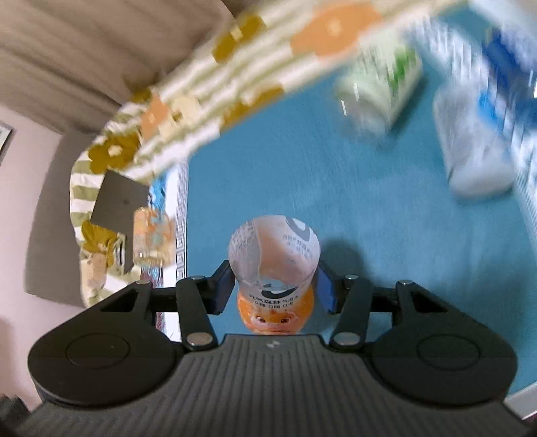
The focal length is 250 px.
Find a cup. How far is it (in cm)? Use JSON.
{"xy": [273, 252], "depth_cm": 12.3}
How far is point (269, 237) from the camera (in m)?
0.128
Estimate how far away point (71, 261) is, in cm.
101.9
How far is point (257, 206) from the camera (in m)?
0.291
